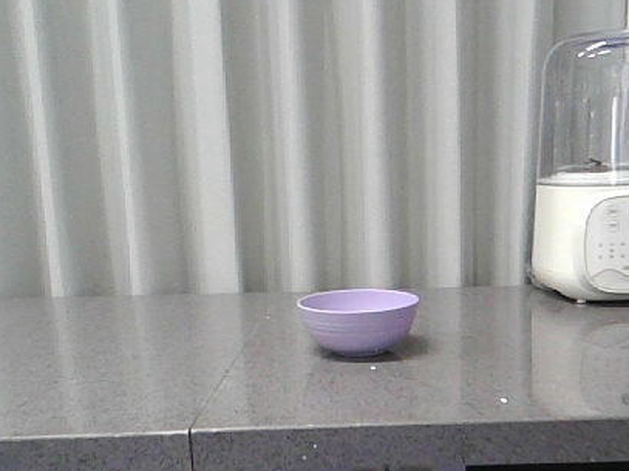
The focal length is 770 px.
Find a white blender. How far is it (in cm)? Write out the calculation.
Position in the image: (612, 240)
Edges: (612, 33), (612, 298)
Span in the image = 298 - 33 = 265 px
Real span ≈ 35.5 cm
Distance = focal length * real span / span in the image = 770 * 35.5 / 265 = 103.2 cm
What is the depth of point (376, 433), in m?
0.621
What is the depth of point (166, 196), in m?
1.231
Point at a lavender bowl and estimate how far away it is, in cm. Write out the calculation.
Position in the image: (351, 321)
Edges: (303, 322), (411, 322)
Span in the image = 411 - 303 = 108 px
Real span ≈ 11.3 cm
Distance = focal length * real span / span in the image = 770 * 11.3 / 108 = 80.6 cm
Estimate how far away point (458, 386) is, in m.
0.713
